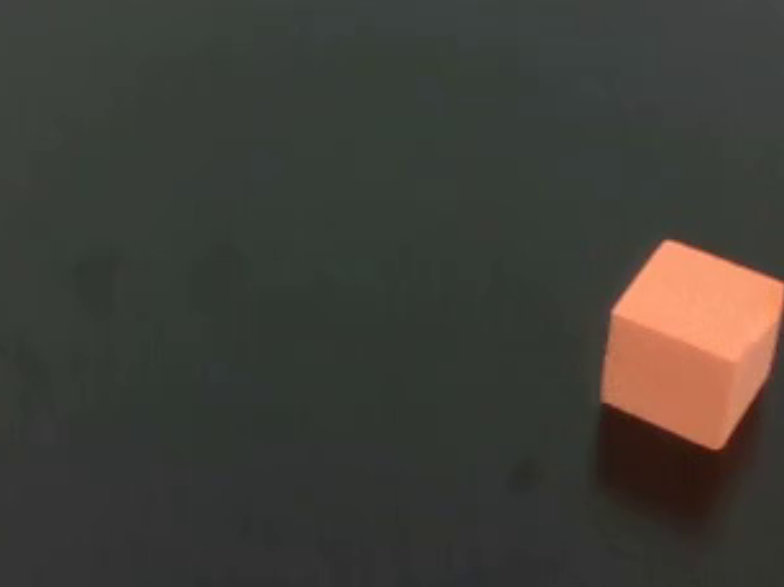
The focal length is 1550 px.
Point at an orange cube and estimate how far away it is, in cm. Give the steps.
Position in the image: (695, 320)
Edge pixels: (655, 422), (725, 260)
Span in the image = sqrt((725 - 655)^2 + (422 - 260)^2) = 176 px
Actual span ≈ 4.6 cm
Distance from the camera = focal length * actual span / span in the image = 1550 * 4.6 / 176 = 40.5 cm
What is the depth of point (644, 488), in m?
0.388
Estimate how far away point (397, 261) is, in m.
0.453
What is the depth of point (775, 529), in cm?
37.7
